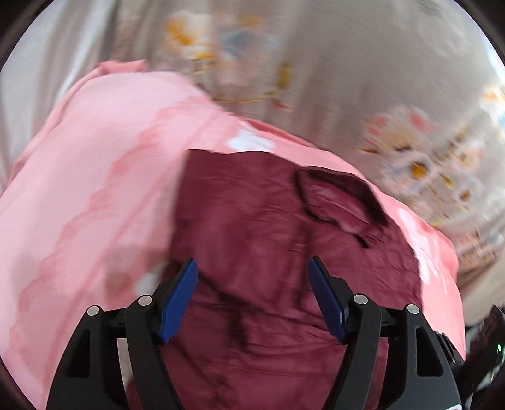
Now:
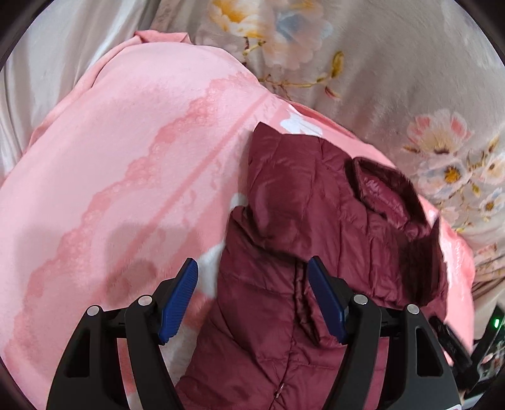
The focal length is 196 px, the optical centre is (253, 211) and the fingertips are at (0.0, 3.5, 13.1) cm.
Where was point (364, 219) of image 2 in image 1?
[312, 229]
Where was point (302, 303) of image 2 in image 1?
[236, 313]
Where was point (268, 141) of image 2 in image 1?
[204, 166]
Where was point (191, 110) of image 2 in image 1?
[141, 141]
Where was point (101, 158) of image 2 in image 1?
[69, 192]
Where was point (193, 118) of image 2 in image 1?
[143, 149]
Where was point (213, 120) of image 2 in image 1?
[160, 149]
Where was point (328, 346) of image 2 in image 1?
[259, 352]
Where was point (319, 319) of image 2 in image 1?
[251, 328]
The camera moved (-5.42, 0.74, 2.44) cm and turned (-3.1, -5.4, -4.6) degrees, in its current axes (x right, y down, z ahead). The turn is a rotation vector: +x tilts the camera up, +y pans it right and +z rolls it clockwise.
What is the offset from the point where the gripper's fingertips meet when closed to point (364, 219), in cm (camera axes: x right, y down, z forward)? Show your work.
Match in image 1: (312, 229)
Lens distortion: too large to triangulate
Depth ≈ 27.5 cm
Right of the camera ≈ 17.6 cm
Down from the camera ≈ 1.3 cm
Offset = (right, down, depth) - fingertips = (17.6, 1.3, 27.5) - (0.0, 3.5, 13.1) = (17.6, -2.2, 14.4) cm
Would closing now pinch that exact spot? no
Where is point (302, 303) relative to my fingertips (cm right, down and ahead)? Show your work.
Match in image 1: (236, 313)
Lens distortion: too large to triangulate
Depth ≈ 16.5 cm
Right of the camera ≈ 4.6 cm
Down from the camera ≈ 8.7 cm
Offset = (right, down, depth) - fingertips = (4.6, 8.7, 16.5) - (0.0, 3.5, 13.1) = (4.6, 5.2, 3.4) cm
Would closing now pinch that exact spot? no
